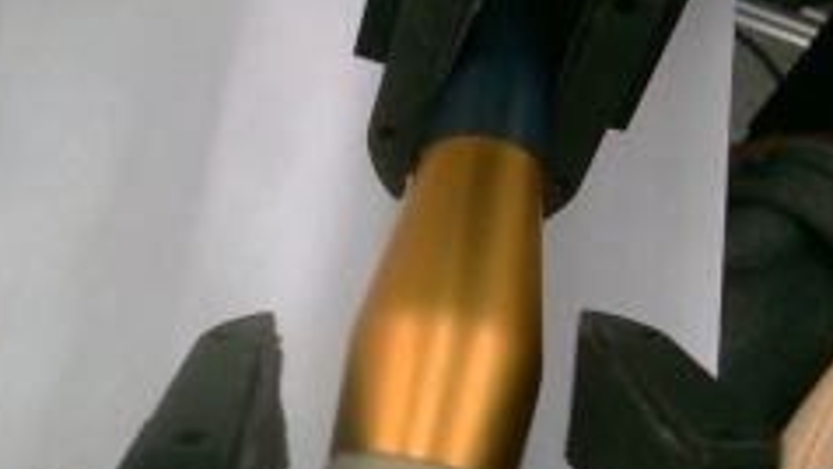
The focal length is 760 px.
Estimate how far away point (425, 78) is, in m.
0.110
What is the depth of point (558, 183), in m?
0.118
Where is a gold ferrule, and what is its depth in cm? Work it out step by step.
Position in the image: (442, 344)
Endpoints: (373, 285), (541, 322)
Span in the image = √((541 − 373)² + (322 − 285)²) = 172 px
Actual span ≈ 2.1 cm
Depth = focal length × actual span / span in the image = 760 × 2.1 / 172 = 9.3 cm
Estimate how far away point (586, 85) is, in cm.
10.8
